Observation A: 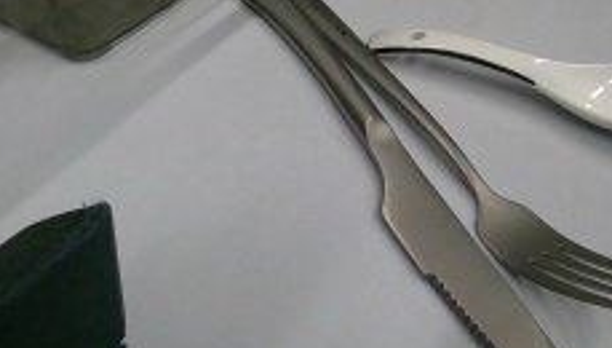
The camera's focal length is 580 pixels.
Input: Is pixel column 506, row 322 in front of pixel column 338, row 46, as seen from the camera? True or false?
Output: true
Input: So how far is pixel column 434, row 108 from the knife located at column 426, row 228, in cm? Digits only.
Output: 6.1
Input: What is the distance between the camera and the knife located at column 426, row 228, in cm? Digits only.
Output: 17.6
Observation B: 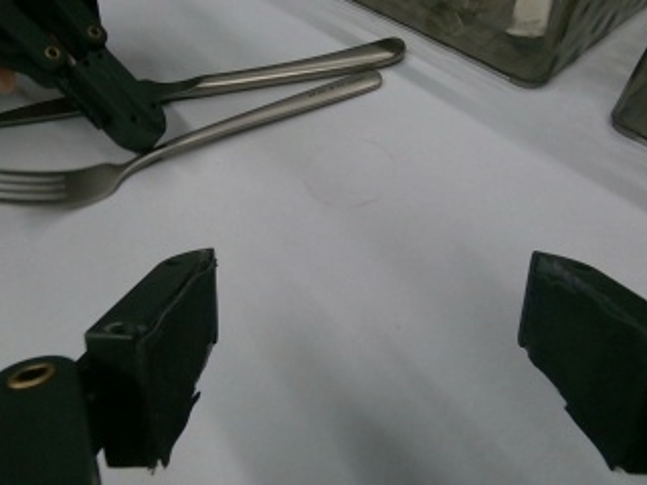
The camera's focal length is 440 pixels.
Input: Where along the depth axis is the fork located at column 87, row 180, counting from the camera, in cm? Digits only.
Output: 20.0
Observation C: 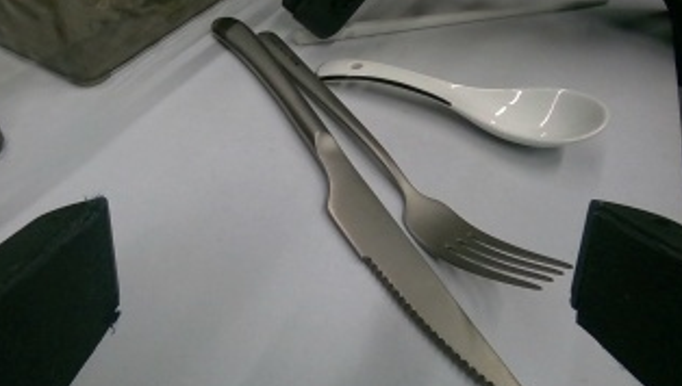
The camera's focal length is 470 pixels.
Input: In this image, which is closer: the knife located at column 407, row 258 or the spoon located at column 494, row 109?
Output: knife
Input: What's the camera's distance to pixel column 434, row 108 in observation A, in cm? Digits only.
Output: 21.9
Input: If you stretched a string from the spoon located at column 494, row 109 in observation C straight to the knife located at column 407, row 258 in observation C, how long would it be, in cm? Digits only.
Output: 9.9
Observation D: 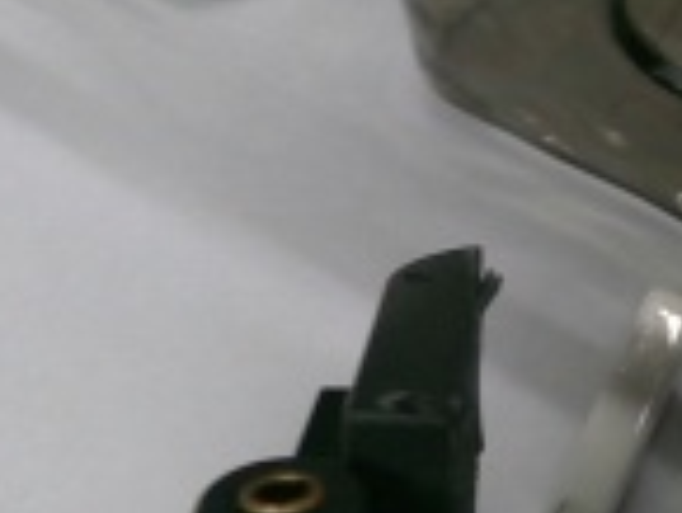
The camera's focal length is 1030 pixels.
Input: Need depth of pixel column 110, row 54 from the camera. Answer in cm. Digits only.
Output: 16.3
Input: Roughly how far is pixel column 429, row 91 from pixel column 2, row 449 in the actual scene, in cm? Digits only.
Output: 7.5
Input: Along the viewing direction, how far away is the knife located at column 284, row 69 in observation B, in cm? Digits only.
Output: 22.2
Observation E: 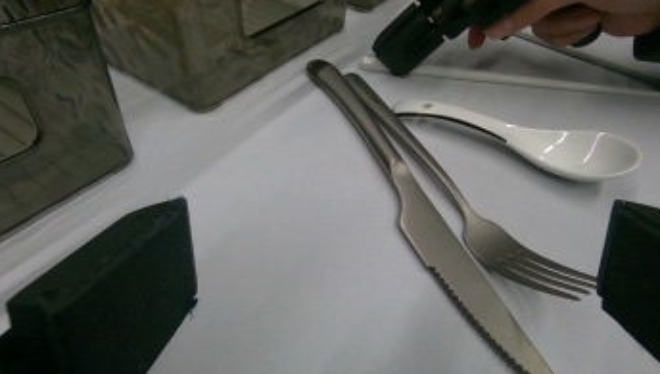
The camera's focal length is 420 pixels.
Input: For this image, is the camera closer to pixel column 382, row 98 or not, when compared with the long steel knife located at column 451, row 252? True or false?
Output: false
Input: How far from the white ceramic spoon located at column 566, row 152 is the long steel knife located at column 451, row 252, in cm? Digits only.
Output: 10.3
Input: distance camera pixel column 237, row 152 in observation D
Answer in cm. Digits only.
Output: 15.1
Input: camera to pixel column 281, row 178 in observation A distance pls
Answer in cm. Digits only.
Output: 19.2
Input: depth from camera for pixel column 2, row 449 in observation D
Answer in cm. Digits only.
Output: 14.0
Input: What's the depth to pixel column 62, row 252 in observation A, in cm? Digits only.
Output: 7.2
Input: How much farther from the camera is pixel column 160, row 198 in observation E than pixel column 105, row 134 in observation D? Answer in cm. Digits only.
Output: 3.9
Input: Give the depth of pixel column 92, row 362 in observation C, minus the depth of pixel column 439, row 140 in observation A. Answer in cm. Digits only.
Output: -6.7
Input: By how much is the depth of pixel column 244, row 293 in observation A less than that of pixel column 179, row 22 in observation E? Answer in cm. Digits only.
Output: 4.2
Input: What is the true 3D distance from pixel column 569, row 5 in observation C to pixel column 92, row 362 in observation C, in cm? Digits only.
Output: 36.3
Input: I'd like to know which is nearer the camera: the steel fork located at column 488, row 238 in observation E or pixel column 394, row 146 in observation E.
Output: steel fork located at column 488, row 238 in observation E
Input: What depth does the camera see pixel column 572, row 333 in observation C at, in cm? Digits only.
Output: 16.9
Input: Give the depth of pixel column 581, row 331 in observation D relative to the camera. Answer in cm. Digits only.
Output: 12.9
